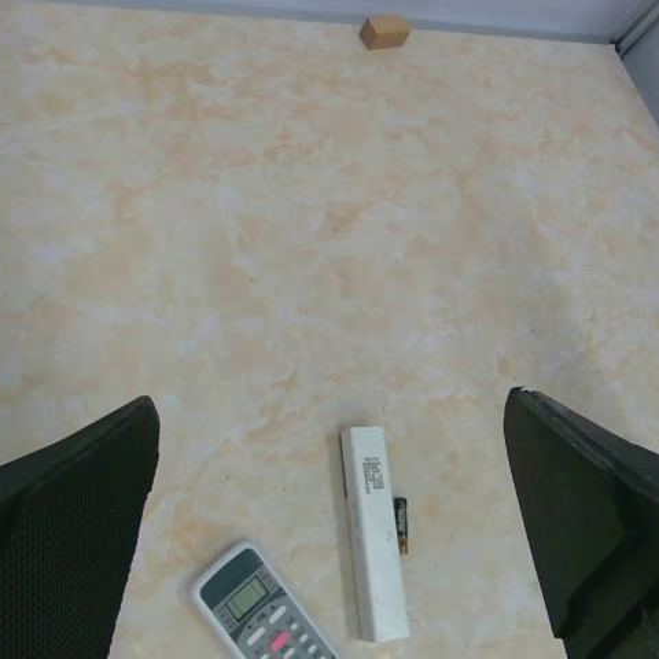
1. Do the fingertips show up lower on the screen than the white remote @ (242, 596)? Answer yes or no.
no
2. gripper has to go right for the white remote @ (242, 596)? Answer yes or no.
no
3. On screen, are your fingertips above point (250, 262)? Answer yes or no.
no
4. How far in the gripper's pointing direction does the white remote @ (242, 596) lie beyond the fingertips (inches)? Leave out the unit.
1.4
